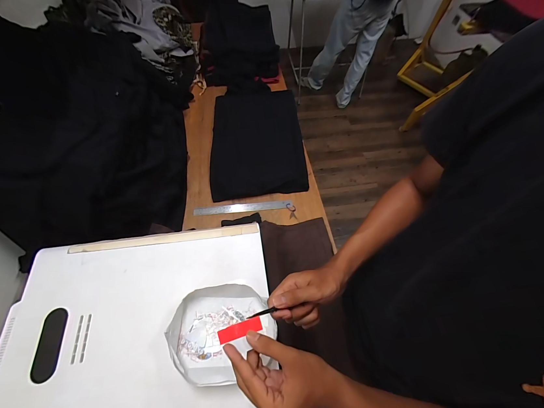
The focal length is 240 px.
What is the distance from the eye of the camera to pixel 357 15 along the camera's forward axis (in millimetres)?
1622

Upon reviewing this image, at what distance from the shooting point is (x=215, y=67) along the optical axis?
1.037 meters

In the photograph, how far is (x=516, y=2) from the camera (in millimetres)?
1304

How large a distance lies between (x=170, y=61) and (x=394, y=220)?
105.3cm

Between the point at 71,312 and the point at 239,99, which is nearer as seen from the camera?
the point at 71,312

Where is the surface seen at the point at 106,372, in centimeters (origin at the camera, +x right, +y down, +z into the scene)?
(-29.9, 30.5, 43.3)

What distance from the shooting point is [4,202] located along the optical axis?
0.516 meters

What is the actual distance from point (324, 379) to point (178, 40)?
4.117ft

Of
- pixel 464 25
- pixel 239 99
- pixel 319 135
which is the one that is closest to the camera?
pixel 239 99

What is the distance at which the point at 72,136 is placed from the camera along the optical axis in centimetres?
53.0

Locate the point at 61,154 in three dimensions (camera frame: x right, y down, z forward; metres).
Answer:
(-0.453, -0.106, 0.516)

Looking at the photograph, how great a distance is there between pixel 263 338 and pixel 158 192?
54.2 cm

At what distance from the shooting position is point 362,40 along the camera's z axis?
5.821 ft

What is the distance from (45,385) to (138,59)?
911mm

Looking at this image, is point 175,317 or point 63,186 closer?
point 175,317

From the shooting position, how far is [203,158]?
894 millimetres

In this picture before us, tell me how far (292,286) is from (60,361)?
18.05 inches

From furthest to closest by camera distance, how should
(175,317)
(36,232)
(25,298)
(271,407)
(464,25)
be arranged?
1. (464,25)
2. (36,232)
3. (25,298)
4. (175,317)
5. (271,407)

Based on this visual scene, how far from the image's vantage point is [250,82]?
3.555ft

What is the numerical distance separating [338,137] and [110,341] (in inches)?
77.39

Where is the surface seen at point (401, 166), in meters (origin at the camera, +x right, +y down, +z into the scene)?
(1.012, -0.293, 1.868)

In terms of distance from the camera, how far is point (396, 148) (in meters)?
1.973
